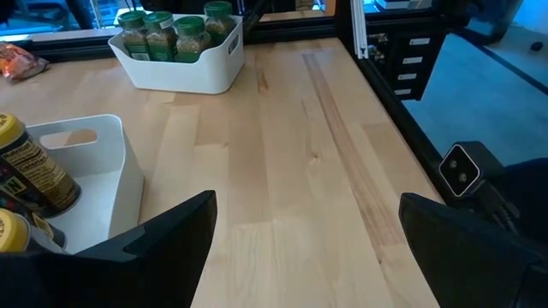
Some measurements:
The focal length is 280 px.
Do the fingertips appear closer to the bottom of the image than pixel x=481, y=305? No.
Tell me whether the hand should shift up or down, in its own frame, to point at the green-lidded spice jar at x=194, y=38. Up.
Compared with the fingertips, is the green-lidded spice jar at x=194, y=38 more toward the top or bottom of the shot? Top.
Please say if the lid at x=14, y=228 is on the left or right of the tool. left
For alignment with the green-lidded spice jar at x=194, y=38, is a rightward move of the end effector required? No.
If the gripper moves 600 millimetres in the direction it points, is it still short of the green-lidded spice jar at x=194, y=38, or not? No.
